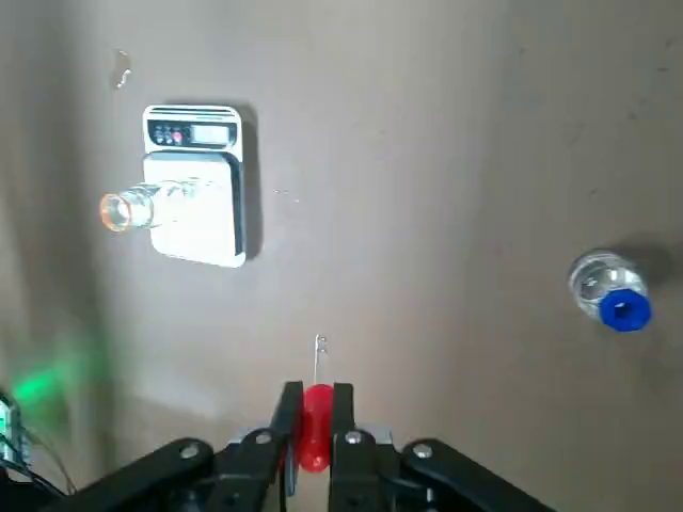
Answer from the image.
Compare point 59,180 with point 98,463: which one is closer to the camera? Point 59,180
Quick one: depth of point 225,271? 589 millimetres
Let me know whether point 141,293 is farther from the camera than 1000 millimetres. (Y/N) N
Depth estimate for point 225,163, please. 505 millimetres
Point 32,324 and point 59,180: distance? 311 millimetres
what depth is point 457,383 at 518 millimetres
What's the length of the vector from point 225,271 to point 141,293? 173 millimetres
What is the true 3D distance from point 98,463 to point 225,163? 714 millimetres
